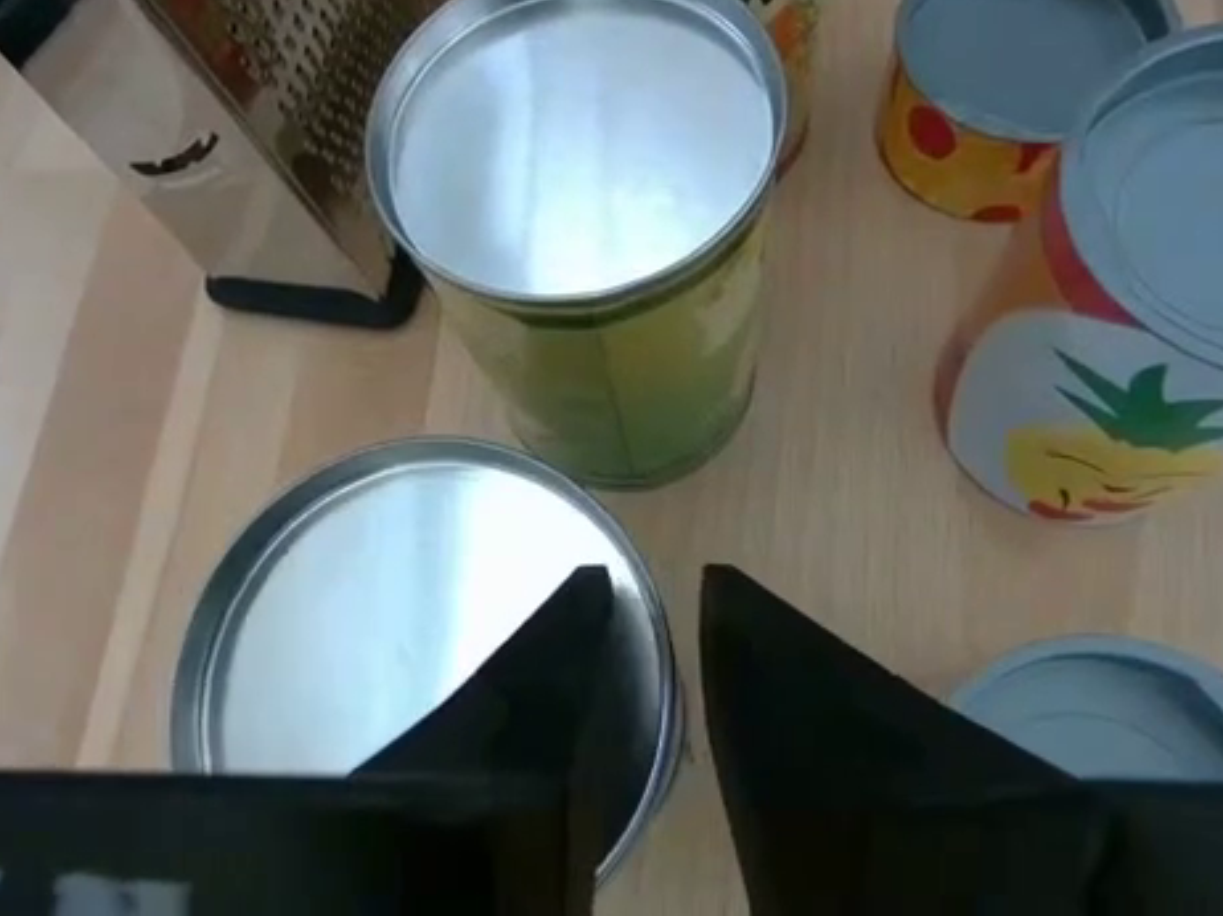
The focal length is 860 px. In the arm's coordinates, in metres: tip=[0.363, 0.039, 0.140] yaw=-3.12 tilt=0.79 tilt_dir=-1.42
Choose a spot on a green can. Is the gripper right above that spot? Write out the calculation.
Green can: pixel (578, 117)
Where the gripper would land: (677, 730)
Offset right in the picture ≈ -0.008 m
Offset up in the picture ≈ 0.078 m
Picture right, in the arm's axes = (cos(yaw), sin(yaw)) = (cos(-3.12), sin(-3.12)) = (-1.000, -0.022)
Picture up, in the arm's axes = (-sin(yaw), cos(yaw)) = (0.022, -1.000)
Move = offset right × picture right + offset up × picture up = -0.008 × (-1.000, -0.022) + 0.078 × (0.022, -1.000) = (0.010, -0.078) m
Goal = tip + move = (0.363, 0.039) + (0.010, -0.078) = (0.373, -0.039) m
Length of the move = √(0.010² + (-0.078)²) = 0.079 m
Lined up (within 0.02 m)? 0.079 ≥ 0.02, so no
